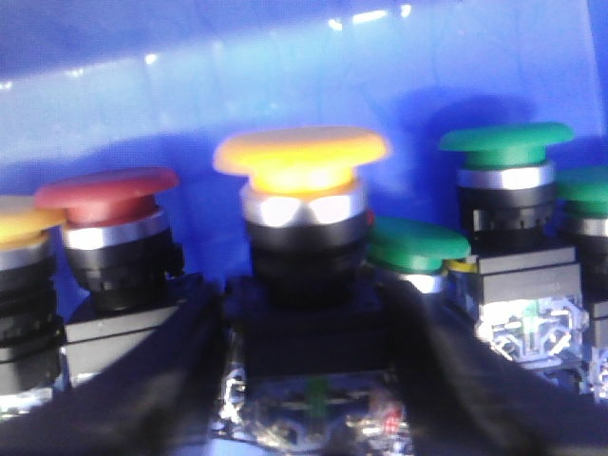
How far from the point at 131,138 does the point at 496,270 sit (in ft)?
0.413

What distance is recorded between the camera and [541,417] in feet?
0.202

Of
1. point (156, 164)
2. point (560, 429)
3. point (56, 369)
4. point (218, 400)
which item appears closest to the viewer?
point (560, 429)

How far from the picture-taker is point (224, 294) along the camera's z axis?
114 mm

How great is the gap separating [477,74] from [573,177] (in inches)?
1.92

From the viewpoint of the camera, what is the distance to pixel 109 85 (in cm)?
15.6

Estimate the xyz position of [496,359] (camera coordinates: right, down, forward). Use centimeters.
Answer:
(3.2, 2.6, 7.9)

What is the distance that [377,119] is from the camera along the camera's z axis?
0.550 ft

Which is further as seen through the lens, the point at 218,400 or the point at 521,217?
the point at 521,217

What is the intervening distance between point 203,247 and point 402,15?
0.110 m

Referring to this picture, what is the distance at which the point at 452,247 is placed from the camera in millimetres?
139

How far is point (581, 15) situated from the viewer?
6.69 inches

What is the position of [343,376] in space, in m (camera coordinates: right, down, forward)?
(0.009, 0.039, 0.107)

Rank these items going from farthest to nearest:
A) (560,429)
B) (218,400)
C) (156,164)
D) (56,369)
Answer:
(156,164), (56,369), (218,400), (560,429)

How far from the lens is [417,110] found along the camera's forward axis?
0.555 feet

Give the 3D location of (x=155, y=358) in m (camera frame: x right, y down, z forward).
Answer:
(-0.026, 0.026, 0.080)

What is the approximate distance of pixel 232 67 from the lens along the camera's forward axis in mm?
162

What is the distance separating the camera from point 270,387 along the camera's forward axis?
106 millimetres

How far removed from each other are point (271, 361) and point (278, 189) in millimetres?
38

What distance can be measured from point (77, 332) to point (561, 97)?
17.9 centimetres

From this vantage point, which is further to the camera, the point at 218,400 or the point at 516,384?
the point at 218,400

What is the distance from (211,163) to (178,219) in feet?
0.075
